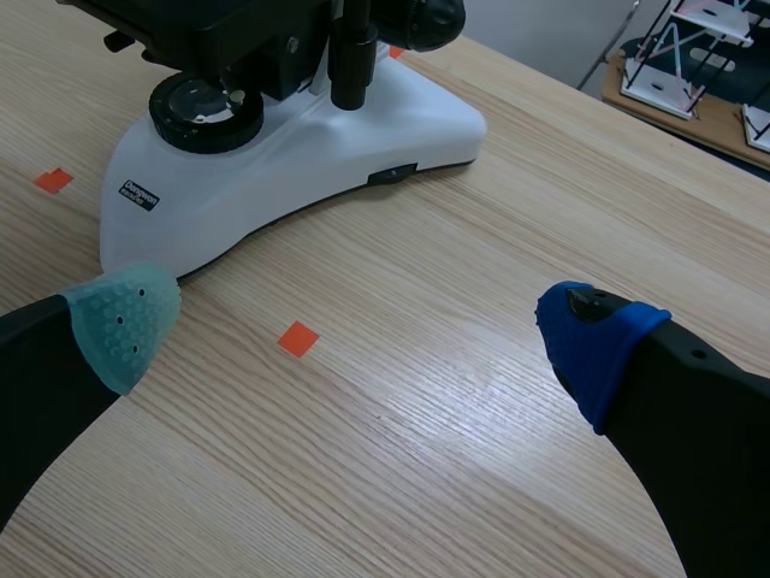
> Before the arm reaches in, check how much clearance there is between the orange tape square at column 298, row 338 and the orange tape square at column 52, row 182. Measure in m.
0.197 metres.
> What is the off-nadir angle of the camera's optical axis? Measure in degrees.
31 deg.
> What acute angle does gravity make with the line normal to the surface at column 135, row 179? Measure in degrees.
23 deg.
